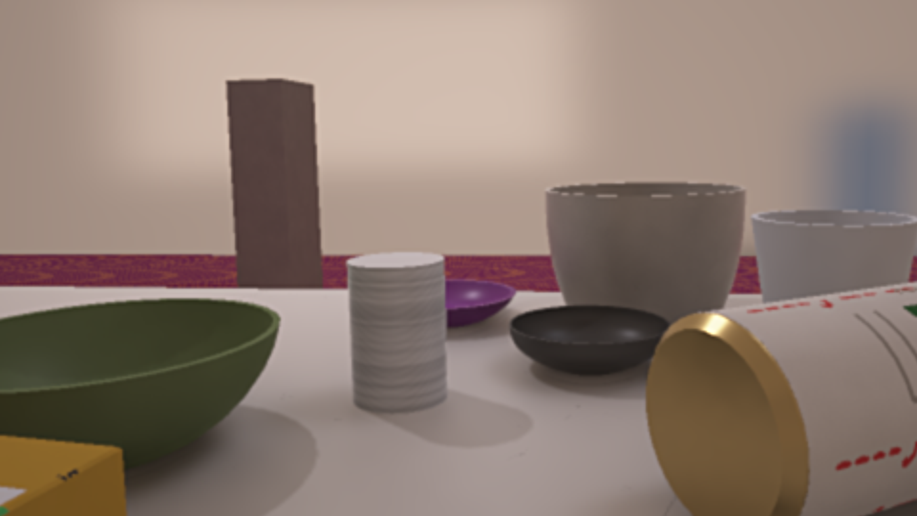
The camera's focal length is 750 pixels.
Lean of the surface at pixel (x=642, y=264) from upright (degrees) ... 9
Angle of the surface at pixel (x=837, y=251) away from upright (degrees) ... 8
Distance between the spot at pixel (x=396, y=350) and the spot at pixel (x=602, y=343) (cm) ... 13.7
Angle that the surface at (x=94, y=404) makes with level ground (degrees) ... 72
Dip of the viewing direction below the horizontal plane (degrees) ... 9
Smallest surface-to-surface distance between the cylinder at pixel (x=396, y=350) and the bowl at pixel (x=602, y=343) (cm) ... 3.9
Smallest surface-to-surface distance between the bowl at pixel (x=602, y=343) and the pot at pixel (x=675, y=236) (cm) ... 1.8
